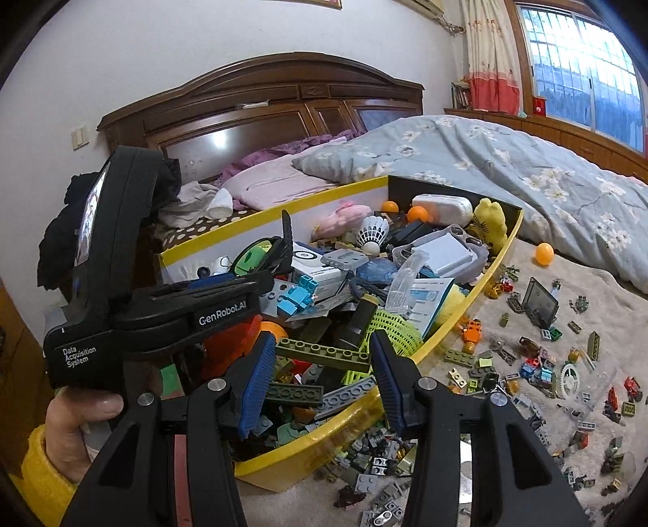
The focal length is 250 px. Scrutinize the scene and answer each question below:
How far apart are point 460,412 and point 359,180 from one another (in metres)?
0.713

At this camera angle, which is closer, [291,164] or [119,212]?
[119,212]

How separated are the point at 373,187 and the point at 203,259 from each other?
378 millimetres

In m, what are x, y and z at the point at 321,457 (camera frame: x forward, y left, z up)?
(0.130, 0.002, -0.120)

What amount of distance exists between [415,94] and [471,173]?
4.858 feet

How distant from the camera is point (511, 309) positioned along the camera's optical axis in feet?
0.860

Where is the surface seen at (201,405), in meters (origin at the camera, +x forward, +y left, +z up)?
(0.063, 0.039, -0.042)

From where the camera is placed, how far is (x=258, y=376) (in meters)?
0.086

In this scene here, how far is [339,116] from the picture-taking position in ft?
3.725

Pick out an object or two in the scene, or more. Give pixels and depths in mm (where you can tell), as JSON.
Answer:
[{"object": "orange ball", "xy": [543, 253]}, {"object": "beige blanket", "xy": [599, 299]}, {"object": "olive brick", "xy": [324, 350]}, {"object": "blue floral quilt", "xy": [506, 162], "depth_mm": 493}, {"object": "headboard", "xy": [263, 105], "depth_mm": 935}, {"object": "dark cassette case", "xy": [540, 304]}]

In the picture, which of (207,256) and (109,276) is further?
(207,256)

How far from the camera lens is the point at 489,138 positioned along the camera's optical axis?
0.568 metres

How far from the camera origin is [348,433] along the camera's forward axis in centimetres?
12.9

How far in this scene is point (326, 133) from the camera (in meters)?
1.095

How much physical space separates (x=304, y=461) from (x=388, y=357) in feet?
0.285

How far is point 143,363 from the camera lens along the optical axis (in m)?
0.085

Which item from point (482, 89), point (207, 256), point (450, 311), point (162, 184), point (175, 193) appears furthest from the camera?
point (482, 89)

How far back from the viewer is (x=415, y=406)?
68mm
